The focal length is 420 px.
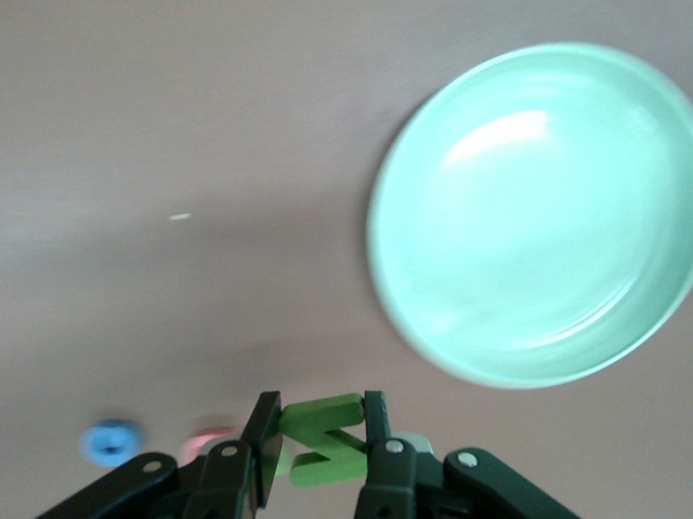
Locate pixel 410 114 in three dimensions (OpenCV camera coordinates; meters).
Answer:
(0.037, -0.088, 0.248)

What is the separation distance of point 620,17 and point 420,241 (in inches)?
6.81

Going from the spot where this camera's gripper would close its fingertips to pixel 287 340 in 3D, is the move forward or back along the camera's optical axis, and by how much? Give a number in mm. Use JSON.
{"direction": "forward", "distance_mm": 113}

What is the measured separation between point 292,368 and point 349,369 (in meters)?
0.038

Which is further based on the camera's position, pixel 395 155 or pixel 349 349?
pixel 349 349

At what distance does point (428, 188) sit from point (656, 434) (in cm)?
24.9

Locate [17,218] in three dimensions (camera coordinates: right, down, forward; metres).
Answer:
(-0.203, -0.026, 0.254)

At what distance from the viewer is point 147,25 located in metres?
0.234

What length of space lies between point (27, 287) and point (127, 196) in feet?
0.294

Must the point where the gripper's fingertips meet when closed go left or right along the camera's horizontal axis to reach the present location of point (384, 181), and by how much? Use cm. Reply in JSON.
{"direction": "right", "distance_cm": 3.1}

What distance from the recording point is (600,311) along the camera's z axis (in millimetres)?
272

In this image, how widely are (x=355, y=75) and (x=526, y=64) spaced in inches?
3.74

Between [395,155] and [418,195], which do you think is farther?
[418,195]

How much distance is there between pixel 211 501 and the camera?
0.089 meters

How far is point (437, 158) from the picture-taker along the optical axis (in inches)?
9.89

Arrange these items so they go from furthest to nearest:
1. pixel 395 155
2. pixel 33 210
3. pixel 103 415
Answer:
1. pixel 103 415
2. pixel 33 210
3. pixel 395 155

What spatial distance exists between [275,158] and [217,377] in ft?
0.494

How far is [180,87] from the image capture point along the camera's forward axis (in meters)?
0.241

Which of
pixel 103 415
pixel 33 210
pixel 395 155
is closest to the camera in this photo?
pixel 395 155

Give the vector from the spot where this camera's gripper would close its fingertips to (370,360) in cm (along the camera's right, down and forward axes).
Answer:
(2.6, 0.7, 11.8)

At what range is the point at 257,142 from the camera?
24.9 cm

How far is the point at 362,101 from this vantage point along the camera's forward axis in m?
0.246

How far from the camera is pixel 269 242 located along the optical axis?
0.262m

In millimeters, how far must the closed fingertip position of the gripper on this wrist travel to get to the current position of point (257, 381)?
131

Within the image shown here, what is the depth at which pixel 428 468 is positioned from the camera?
0.371ft

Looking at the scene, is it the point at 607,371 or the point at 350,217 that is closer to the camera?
the point at 350,217

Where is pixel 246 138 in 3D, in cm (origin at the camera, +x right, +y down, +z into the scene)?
(-6.1, -7.3, 24.9)
